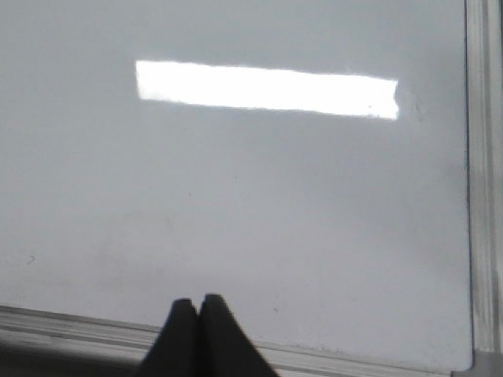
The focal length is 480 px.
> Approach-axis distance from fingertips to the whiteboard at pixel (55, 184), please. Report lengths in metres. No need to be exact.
0.15
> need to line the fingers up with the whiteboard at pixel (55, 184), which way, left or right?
left
